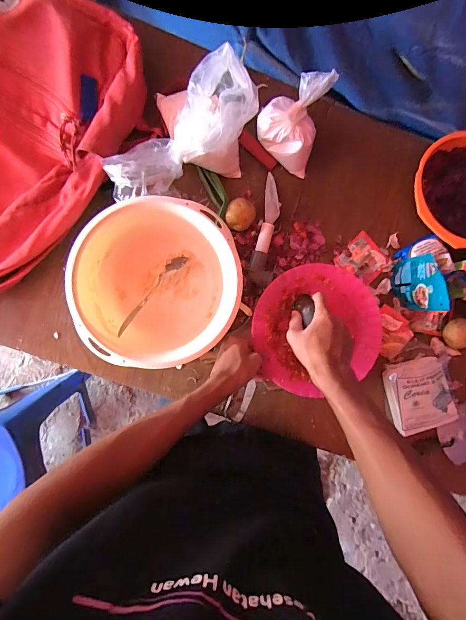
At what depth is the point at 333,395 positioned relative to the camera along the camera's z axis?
1.387 feet

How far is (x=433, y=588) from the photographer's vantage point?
26.3 cm

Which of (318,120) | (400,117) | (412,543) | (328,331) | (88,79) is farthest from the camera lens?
(400,117)

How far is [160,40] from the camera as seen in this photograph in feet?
2.026

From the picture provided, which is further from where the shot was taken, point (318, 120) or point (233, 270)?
point (318, 120)

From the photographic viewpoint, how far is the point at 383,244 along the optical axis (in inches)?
25.64

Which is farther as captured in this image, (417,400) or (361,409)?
(417,400)

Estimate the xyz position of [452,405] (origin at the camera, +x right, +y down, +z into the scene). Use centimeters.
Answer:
(38.8, 16.9, 61.6)

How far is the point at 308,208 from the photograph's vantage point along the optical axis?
63.7 cm

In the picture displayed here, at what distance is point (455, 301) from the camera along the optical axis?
654 mm

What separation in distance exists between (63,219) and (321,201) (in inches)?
17.43

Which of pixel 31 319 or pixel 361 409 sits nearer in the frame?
pixel 361 409

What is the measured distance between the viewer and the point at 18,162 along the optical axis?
570 mm

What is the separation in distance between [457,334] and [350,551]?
1.433 ft

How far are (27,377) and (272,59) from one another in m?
1.286

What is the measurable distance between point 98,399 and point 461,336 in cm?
116.8

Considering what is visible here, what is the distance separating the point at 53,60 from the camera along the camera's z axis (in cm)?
53.9

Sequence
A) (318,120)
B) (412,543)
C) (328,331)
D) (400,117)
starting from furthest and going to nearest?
(400,117) → (318,120) → (328,331) → (412,543)

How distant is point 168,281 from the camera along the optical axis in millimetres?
591

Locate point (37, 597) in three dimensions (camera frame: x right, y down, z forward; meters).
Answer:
(-0.107, 0.158, 0.191)

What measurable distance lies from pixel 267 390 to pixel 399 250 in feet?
1.158

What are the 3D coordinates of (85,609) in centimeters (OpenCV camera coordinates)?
(-8.3, 16.9, 19.5)

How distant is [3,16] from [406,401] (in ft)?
2.869
